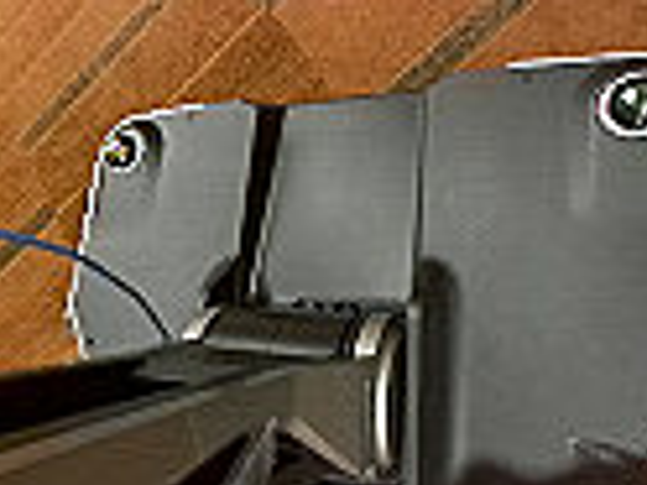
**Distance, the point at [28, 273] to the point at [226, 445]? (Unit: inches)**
~42.1in.

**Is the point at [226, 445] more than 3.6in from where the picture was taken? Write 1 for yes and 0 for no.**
1

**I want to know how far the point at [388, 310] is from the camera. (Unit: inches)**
~17.2in.

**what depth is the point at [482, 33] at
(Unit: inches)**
~27.4in.

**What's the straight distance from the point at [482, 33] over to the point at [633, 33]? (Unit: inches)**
~7.8in.

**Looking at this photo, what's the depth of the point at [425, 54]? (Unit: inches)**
~28.9in.

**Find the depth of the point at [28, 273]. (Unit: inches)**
~42.6in.

